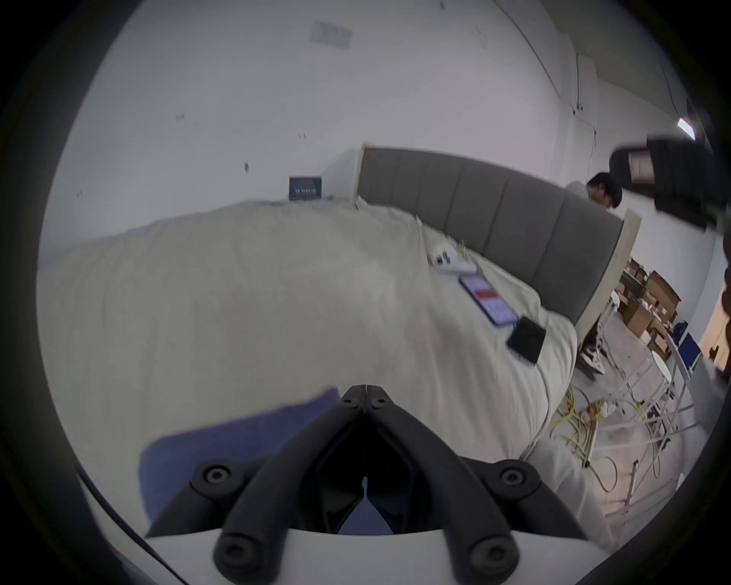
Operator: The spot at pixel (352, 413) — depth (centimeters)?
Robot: 8.2 centimetres.
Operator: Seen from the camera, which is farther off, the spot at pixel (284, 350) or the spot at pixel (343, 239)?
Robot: The spot at pixel (343, 239).
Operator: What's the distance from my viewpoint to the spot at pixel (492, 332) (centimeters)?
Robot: 35.9 centimetres.
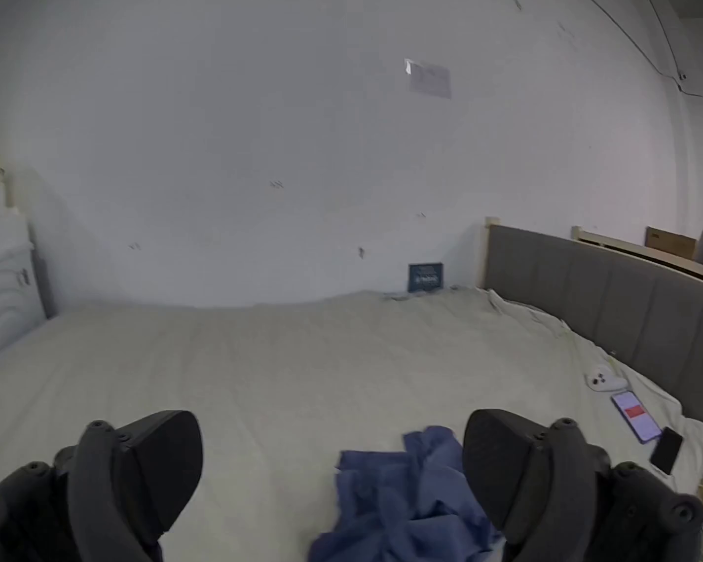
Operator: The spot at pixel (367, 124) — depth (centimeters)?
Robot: 102.9 centimetres.
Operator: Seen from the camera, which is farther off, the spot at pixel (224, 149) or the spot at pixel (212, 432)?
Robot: The spot at pixel (224, 149).
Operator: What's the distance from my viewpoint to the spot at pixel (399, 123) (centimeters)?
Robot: 105.3 centimetres.
